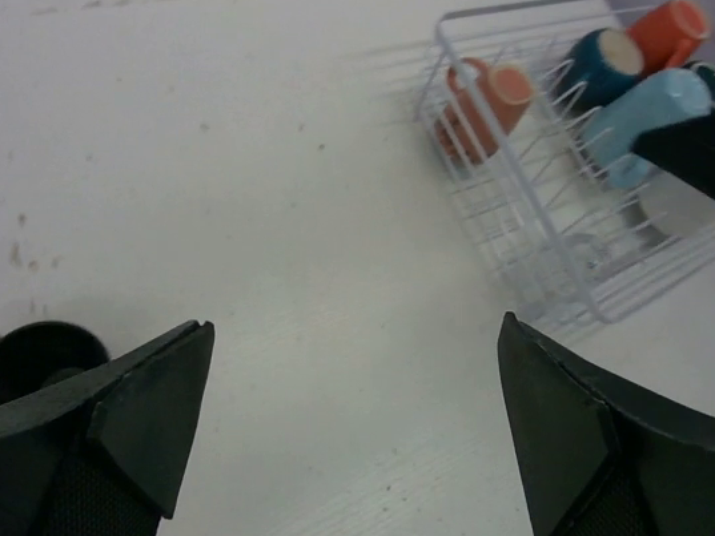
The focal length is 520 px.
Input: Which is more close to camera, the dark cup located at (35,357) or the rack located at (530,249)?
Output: The dark cup.
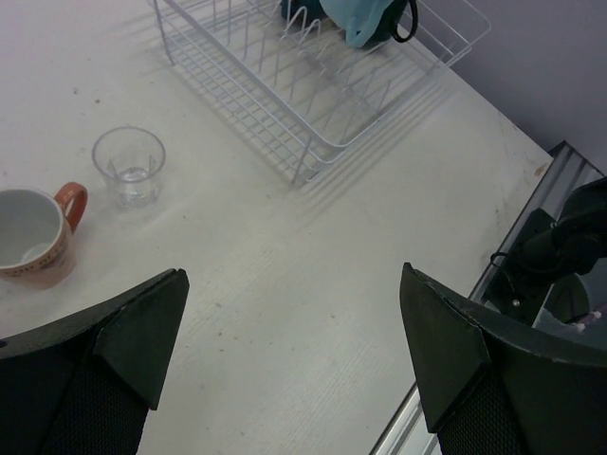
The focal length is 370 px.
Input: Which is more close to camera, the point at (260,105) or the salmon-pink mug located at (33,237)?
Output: The salmon-pink mug located at (33,237).
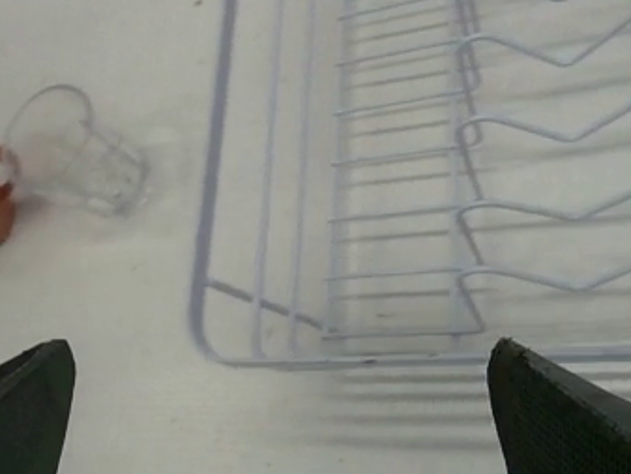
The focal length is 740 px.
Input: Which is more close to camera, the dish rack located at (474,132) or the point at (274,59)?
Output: The dish rack located at (474,132).
